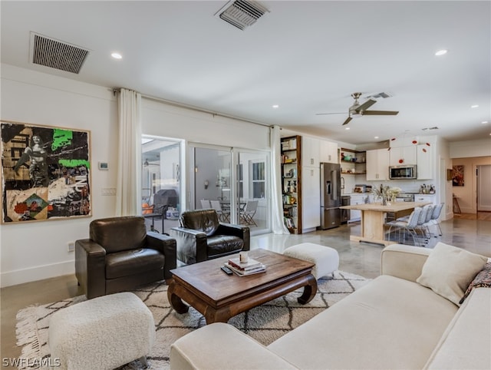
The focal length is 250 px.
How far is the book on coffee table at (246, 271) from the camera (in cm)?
234.2
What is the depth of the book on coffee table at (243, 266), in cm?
237.8
